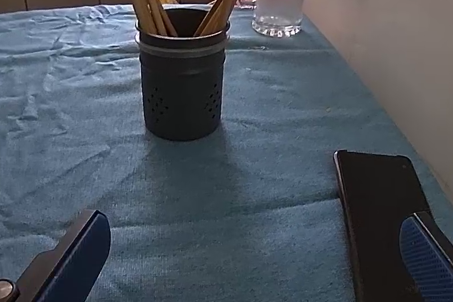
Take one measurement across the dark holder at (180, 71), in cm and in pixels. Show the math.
Real size ≈ 12.5 cm
Edges: (173, 140), (185, 7)
Size in the image = √((185 − 173)² + (140 − 7)²) = 134 px
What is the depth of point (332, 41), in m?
0.810
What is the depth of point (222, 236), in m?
0.239
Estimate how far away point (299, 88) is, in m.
0.424
